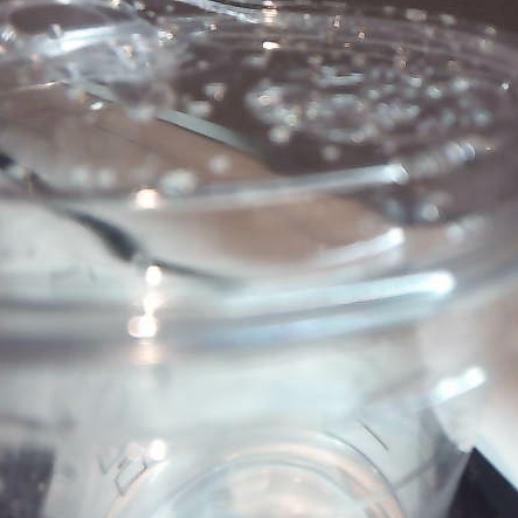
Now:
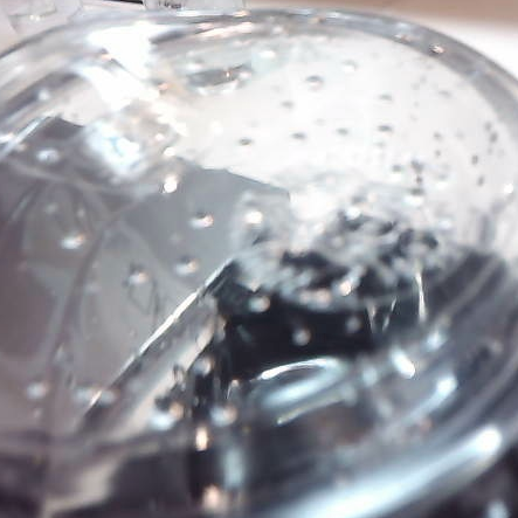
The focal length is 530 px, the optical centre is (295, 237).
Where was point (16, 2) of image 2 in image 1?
out of view
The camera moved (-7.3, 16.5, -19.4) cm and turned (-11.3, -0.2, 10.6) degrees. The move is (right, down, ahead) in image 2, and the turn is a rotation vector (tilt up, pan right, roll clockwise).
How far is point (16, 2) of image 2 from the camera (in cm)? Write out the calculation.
Match in image 1: out of view, so can't triangulate
Depth ≈ 48.9 cm
